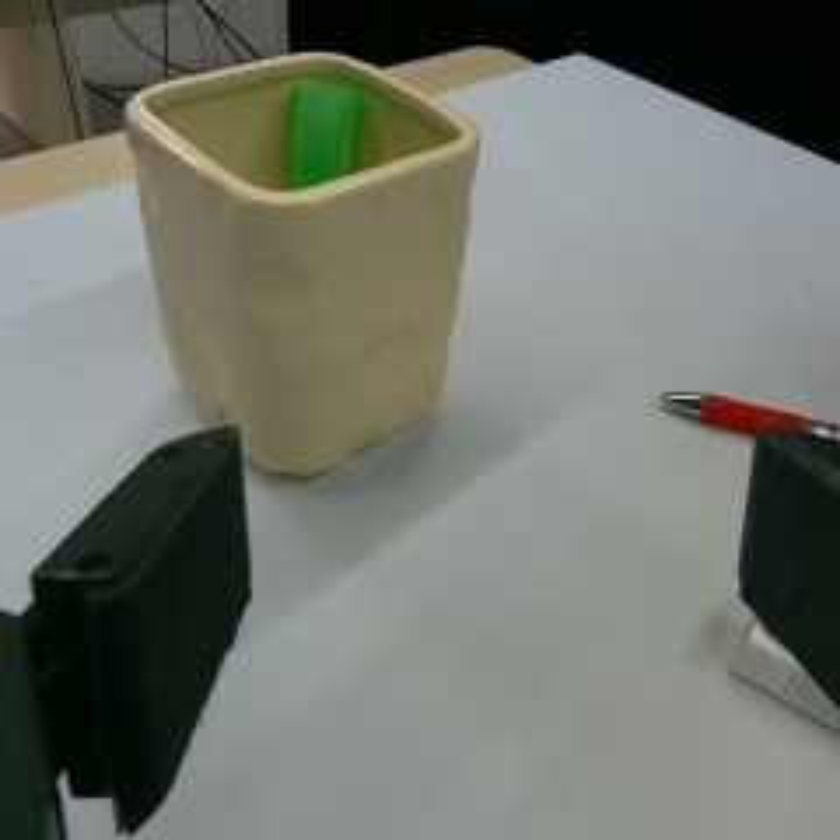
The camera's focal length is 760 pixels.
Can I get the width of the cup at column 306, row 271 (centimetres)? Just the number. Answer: 10.0
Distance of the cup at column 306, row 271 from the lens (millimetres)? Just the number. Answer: 198
